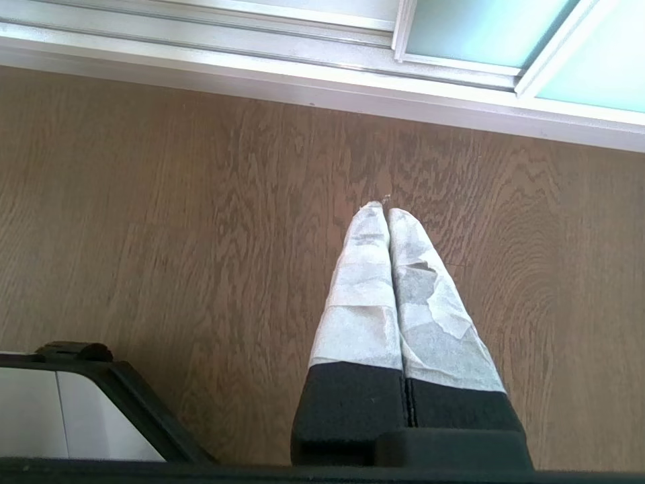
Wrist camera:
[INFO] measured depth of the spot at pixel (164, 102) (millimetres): 701
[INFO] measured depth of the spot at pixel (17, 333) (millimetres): 642
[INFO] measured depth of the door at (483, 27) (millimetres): 532
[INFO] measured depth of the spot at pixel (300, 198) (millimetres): 671
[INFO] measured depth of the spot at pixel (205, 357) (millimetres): 633
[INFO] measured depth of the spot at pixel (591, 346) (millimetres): 637
